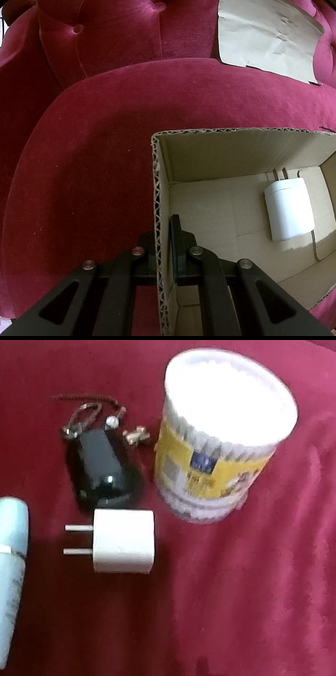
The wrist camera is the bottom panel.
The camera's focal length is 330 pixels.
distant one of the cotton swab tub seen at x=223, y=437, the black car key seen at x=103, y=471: The black car key.
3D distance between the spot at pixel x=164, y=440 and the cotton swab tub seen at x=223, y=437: 3.7 cm.
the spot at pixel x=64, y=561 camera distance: 16.6 cm.
